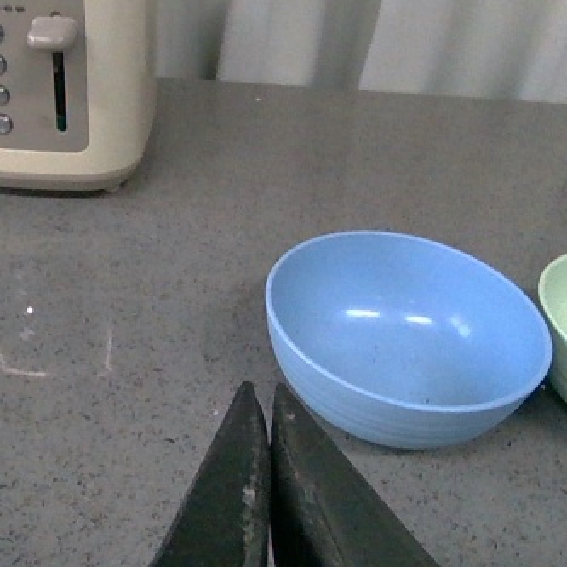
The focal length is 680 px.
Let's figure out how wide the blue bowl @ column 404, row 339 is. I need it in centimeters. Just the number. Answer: 13
